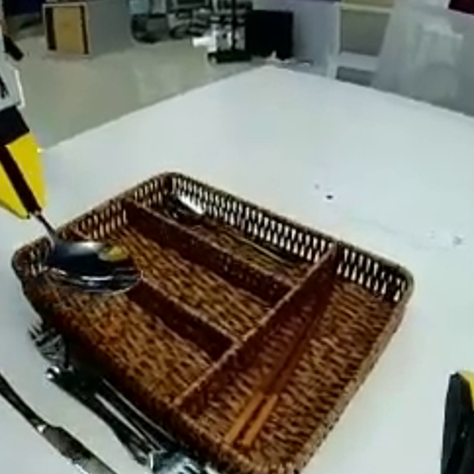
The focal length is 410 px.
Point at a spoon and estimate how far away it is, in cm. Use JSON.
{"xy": [81, 265], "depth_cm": 21.3}
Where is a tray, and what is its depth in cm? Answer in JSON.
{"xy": [243, 345], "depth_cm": 32.5}
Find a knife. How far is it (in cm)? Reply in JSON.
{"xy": [77, 453], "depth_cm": 28.1}
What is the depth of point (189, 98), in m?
1.002
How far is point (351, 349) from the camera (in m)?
0.356
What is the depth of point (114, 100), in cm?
345.5
